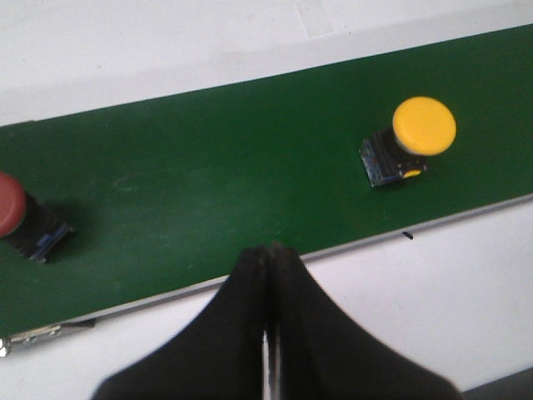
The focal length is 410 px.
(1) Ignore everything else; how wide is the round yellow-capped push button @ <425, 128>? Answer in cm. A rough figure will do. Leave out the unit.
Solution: 4
